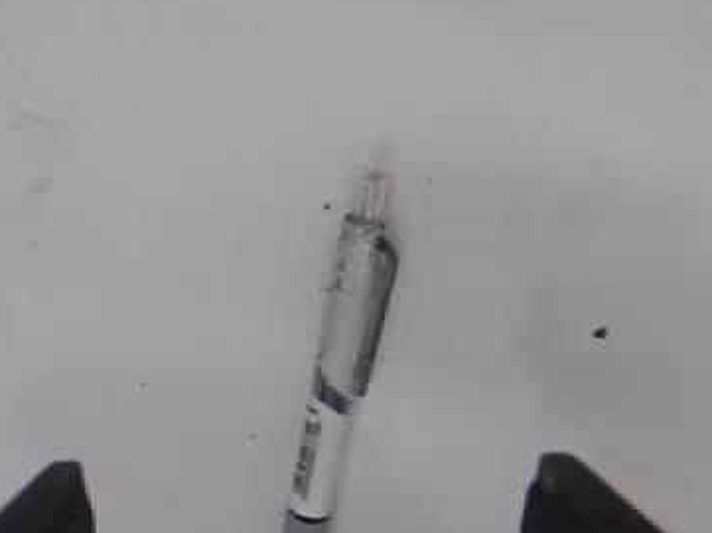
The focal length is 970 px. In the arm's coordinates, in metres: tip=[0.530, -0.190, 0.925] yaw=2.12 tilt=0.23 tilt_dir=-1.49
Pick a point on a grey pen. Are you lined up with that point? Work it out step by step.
Grey pen: pixel (365, 275)
Going straight down, the gripper lands at: (400, 214)
Offset right in the picture ≈ -0.007 m
Offset up in the picture ≈ -0.014 m
Picture right, in the arm's axes = (cos(yaw), sin(yaw)) = (cos(2.12), sin(2.12)) = (-0.522, 0.853)
Picture up, in the arm's axes = (-sin(yaw), cos(yaw)) = (-0.853, -0.522)
Move = offset right × picture right + offset up × picture up = -0.007 × (-0.522, 0.853) + (-0.014) × (-0.853, -0.522) = (0.016, 0.001) m
New position = tip + move = (0.530, -0.190) + (0.016, 0.001) = (0.546, -0.189) m
Distance to move = √(0.016² + 0.001²) = 0.016 m
Lined up (within 0.02 m)? 0.016 < 0.02, so yes
